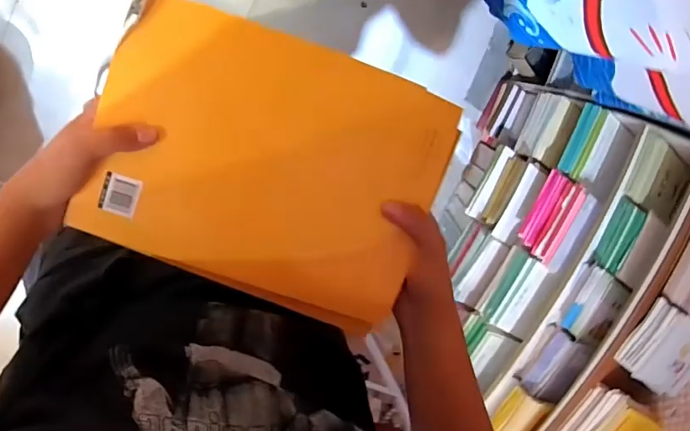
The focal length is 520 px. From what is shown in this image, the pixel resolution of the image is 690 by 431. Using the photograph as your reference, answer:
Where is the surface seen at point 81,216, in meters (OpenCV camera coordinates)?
(-0.212, 0.000, 0.379)

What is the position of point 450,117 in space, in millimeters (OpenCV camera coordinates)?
(101, -87, 462)

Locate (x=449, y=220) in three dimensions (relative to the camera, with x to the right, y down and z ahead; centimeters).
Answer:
(37.2, 1.5, 178.7)

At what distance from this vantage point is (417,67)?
1.501 m

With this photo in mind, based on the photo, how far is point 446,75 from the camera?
5.092ft

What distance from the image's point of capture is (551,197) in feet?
4.082

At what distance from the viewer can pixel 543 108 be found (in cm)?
141.6

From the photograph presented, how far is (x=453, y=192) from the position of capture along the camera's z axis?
174.6 cm

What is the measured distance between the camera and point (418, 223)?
1.480 feet

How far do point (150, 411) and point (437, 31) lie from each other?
1420 mm

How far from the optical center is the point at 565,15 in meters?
0.842

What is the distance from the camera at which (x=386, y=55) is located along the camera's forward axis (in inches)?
57.72

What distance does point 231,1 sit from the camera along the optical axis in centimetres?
131.0

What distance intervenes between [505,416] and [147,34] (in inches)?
43.39

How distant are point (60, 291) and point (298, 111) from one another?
0.306 meters

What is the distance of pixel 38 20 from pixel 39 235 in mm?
1094
